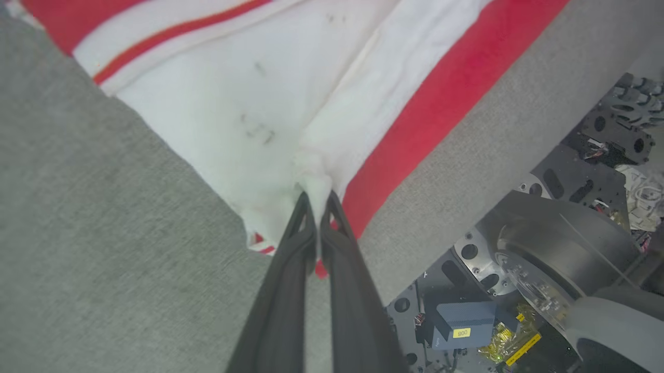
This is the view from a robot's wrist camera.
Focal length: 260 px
Q1. How far is the point at 372,44 from me, looking through this camera? I need it in meters. Number only.
A1. 0.115

Q2. How far is the point at 275,32 from me, looking through this camera? I need it in meters. Number only.
A2. 0.108

Q3. How far is the point at 245,146 from me, looking through this camera? I need it in meters. Number only.
A3. 0.117

Q4. How far is the point at 238,61 from me, looking through this camera? I need it in meters. Number only.
A4. 0.108

Q5. How far is the point at 169,270 from me, looking through this camera? I need it in meters. Number only.
A5. 0.126

Q6. How far is the point at 226,120 from me, looking through this camera? I need it in meters. Number only.
A6. 0.113

